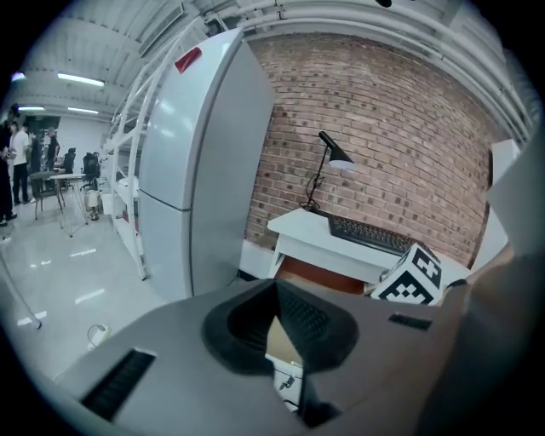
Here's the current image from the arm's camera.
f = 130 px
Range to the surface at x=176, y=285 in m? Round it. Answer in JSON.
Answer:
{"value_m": 0.51}
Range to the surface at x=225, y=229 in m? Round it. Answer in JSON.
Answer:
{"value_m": 0.71}
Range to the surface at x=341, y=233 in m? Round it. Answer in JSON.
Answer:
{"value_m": 0.32}
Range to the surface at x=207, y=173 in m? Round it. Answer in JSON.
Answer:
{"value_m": 0.47}
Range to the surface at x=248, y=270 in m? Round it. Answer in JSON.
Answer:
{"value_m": 1.05}
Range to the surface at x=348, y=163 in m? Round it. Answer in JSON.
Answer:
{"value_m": 0.57}
